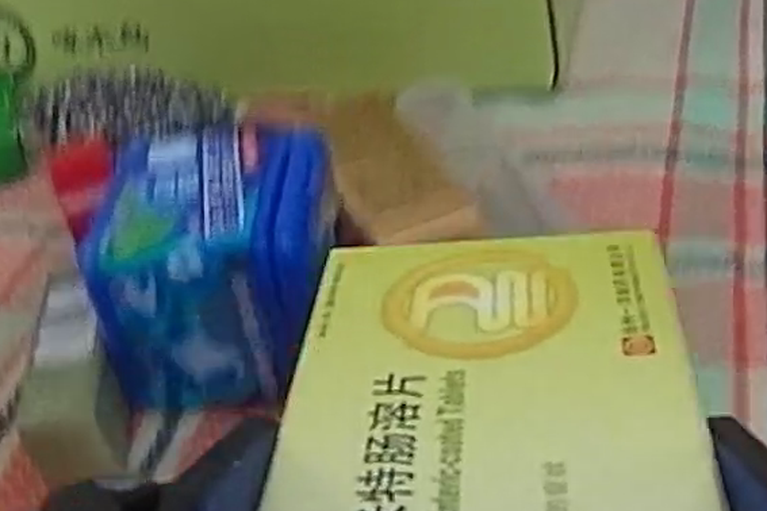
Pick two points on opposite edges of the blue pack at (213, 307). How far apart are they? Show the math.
Actual span ≈ 7.1 cm
Opposite edges: (198, 131), (222, 403)
Span in the image = sqrt((222 - 198)^2 + (403 - 131)^2) = 273 px
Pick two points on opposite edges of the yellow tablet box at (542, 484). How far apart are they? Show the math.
Actual span ≈ 5.6 cm
Opposite edges: (267, 486), (719, 483)
Span in the image = sqrt((719 - 267)^2 + (486 - 483)^2) = 452 px
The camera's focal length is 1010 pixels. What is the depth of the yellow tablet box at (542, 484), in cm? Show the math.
Depth = focal length * actual span / span in the image = 1010 * 5.6 / 452 = 12.5 cm
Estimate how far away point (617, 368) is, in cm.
13.4
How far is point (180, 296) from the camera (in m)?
0.229
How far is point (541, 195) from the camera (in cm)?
31.3
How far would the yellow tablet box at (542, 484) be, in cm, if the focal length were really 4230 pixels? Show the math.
Depth = focal length * actual span / span in the image = 4230 * 5.6 / 452 = 52.4 cm
